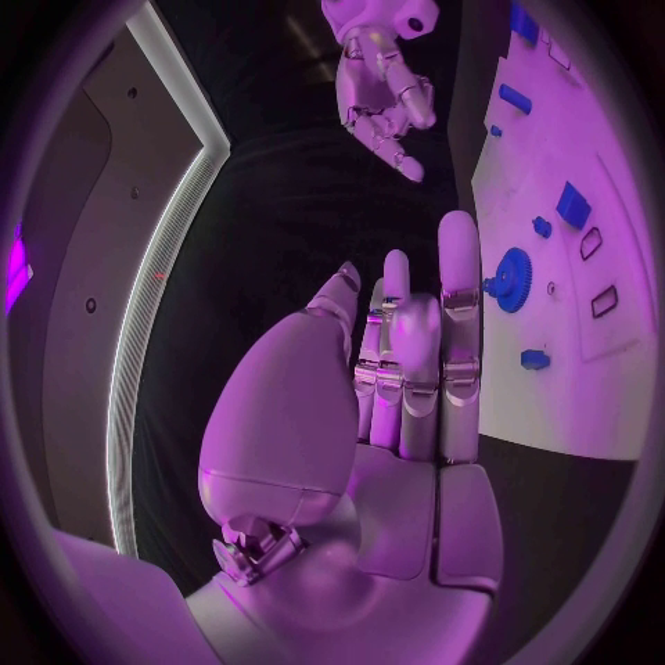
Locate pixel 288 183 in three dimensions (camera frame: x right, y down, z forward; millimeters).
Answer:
(-241, -606, 829)

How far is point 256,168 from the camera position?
959 mm

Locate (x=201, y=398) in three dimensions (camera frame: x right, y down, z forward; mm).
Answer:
(-572, 223, 664)

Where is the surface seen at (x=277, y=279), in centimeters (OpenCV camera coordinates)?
(-22.7, -16.7, 70.1)

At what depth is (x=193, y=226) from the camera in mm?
1015

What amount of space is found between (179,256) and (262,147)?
82.9cm

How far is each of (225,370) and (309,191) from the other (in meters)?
0.723

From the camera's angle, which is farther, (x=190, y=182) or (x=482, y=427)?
(x=190, y=182)

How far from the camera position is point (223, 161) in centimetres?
114.7

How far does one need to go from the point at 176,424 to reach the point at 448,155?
165.5cm

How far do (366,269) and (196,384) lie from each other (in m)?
0.807

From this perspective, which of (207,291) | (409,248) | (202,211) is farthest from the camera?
(202,211)

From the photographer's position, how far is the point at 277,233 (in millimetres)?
761

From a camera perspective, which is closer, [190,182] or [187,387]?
[187,387]

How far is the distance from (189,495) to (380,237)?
1185mm

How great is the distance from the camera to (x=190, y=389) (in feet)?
2.256

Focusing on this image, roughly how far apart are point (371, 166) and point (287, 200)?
414 mm

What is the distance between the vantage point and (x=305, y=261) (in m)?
0.690

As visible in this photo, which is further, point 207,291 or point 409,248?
point 207,291

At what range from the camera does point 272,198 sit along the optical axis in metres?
0.832

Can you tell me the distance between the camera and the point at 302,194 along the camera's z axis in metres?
0.784

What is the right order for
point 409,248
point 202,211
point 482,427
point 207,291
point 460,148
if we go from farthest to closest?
point 202,211 → point 207,291 → point 409,248 → point 460,148 → point 482,427

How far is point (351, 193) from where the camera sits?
0.721 metres
